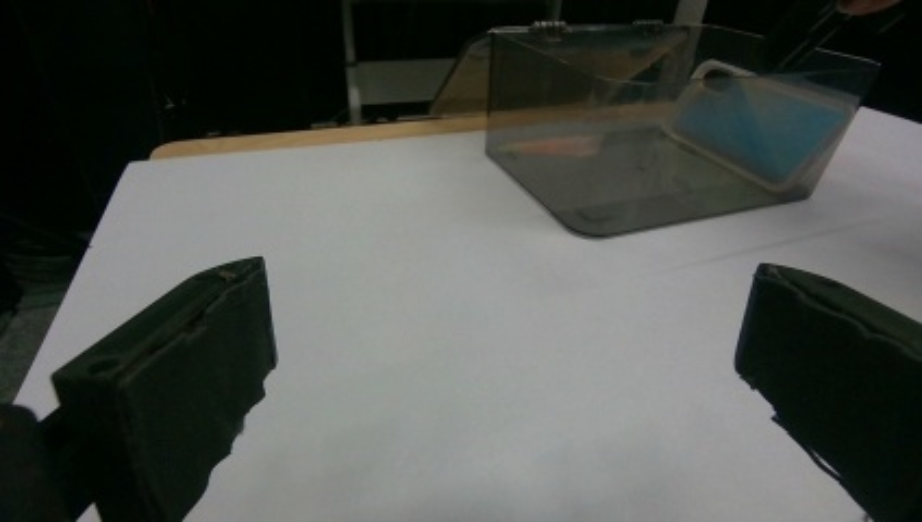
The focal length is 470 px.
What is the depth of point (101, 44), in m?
0.987
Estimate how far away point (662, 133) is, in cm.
27.3
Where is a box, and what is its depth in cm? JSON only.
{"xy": [651, 131], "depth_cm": 27.0}
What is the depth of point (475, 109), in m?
0.478
